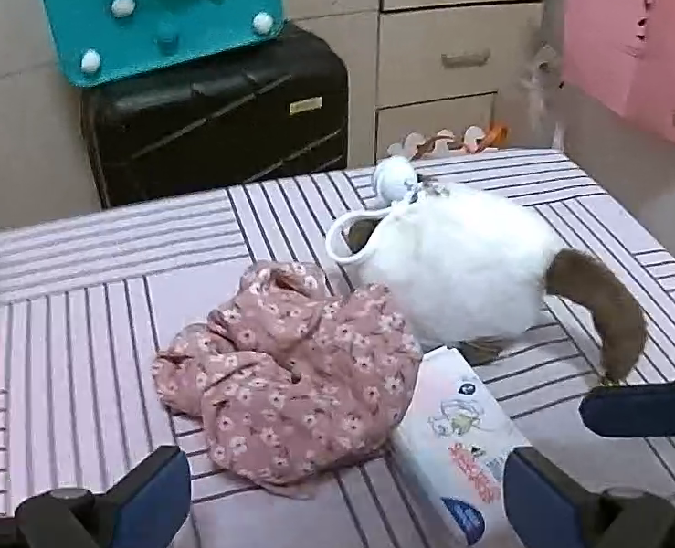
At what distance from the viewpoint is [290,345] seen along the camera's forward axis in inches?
9.53

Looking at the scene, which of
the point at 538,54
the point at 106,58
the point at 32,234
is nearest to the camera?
the point at 32,234

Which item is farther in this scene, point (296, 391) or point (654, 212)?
point (654, 212)

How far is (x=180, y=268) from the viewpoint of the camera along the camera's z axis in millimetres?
337

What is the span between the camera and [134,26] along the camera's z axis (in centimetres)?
78.4

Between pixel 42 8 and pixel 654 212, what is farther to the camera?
pixel 654 212

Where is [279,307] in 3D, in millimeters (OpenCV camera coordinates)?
(-21, 12, 246)

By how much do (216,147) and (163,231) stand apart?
53.4 centimetres

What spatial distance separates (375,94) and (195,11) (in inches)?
18.13

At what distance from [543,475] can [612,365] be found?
160 mm

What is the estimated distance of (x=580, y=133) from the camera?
3.814 ft

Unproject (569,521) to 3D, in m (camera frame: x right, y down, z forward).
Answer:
(0.040, 0.042, 0.107)

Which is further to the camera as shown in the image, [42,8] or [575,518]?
[42,8]

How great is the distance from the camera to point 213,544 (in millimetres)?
222

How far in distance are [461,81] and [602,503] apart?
1218 mm

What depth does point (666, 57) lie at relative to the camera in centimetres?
83.3

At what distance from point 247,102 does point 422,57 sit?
1.479ft

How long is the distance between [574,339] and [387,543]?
138 mm

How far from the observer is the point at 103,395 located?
0.895 ft

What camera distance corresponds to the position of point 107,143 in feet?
2.67

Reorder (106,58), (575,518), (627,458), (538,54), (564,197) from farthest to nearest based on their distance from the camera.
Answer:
(538,54) > (106,58) > (564,197) > (627,458) > (575,518)

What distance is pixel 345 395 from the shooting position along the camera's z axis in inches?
8.67

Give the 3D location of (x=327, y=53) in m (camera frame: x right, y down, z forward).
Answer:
(-0.014, -0.300, 0.897)
